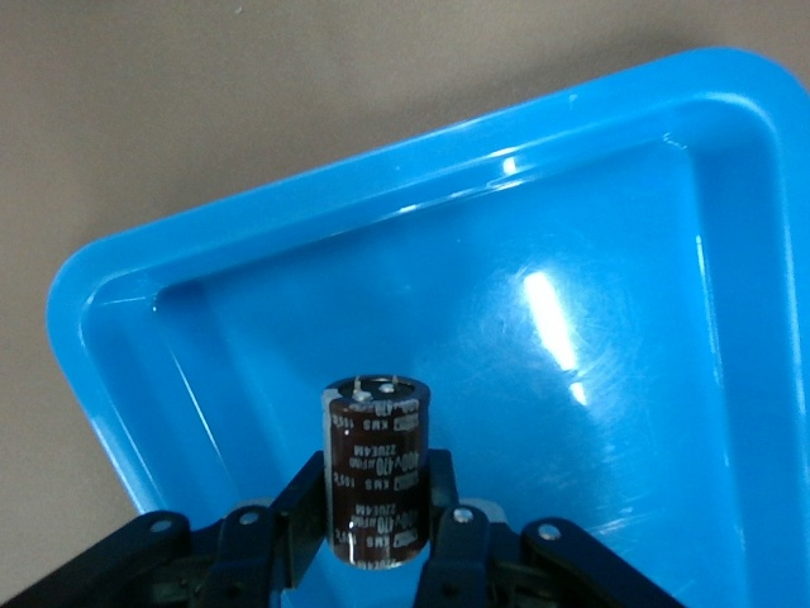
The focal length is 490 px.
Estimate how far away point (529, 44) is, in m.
0.167
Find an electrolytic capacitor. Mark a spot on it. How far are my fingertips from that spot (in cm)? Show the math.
Where the fingertips would meet: at (378, 495), depth ≈ 16.4 cm
Electrolytic capacitor: at (377, 476), depth ≈ 12.8 cm
Forward = object depth - fingertip depth = 12.8 - 16.4 = -3.6 cm
Right of the fingertips ≈ 0.2 cm
Down from the fingertips ≈ -1.9 cm
Straight-line distance = √(forward² + right² + down²) = √((-3.6)² + 0.2² + (-1.9)²) = 4.1 cm
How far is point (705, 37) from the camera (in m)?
0.164
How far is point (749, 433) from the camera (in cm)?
19.3
